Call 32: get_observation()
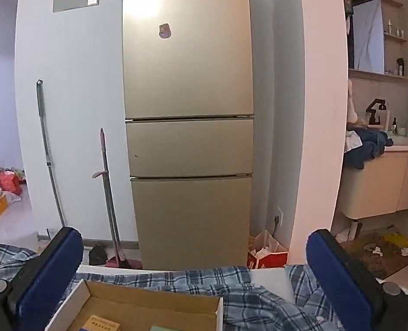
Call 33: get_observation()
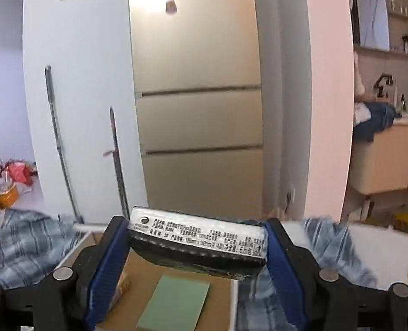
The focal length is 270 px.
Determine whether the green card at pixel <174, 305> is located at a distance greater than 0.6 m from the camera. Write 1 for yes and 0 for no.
0
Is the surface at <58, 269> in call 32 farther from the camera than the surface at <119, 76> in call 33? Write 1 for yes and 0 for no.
0
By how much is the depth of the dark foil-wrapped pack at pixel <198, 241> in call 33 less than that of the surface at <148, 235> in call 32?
1.10 m.
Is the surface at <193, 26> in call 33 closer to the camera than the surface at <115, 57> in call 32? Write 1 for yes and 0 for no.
1
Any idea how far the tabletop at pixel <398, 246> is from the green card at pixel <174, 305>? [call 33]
0.40 m.
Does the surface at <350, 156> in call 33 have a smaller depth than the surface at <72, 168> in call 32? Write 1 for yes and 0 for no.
1
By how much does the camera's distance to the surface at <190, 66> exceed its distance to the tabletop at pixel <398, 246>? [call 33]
0.64 m.
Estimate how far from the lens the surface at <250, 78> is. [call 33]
1.04 m.
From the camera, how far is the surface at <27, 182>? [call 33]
2.58 m.
